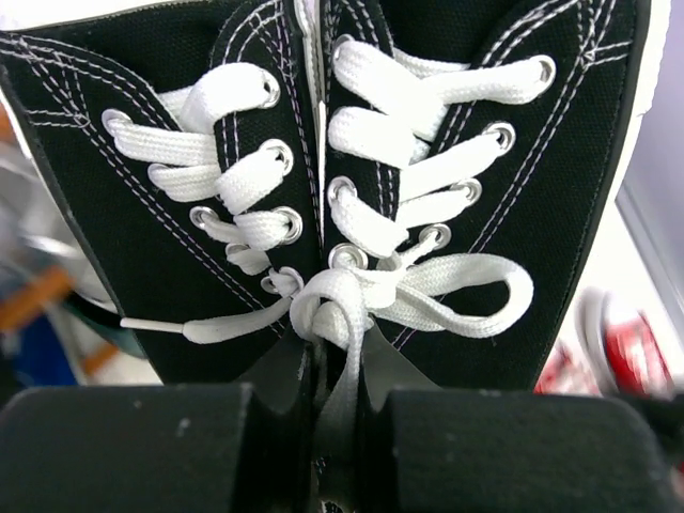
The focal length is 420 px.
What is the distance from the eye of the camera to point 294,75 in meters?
0.104

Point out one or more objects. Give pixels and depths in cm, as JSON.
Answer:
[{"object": "black-and-white sneakers", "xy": [321, 214], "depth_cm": 11.5}]

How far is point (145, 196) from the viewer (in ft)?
0.412

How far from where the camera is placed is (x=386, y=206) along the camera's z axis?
0.108 meters

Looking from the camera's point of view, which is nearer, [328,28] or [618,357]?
[328,28]

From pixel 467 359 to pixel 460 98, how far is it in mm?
87

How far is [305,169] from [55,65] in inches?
2.76

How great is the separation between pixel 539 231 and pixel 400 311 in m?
0.047

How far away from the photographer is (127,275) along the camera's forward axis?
138 mm

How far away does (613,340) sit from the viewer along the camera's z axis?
549mm

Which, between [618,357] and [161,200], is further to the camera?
[618,357]

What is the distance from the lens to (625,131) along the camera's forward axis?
4.28 inches

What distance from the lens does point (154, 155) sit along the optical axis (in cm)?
11.5

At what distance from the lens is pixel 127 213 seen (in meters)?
0.128

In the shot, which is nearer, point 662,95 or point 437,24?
point 437,24

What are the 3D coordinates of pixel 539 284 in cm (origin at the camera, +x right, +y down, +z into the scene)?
(6.1, 0.8, 13.0)

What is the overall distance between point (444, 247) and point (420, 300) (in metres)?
0.017

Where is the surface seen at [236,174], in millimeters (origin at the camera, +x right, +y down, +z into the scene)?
(-28, -22, 109)
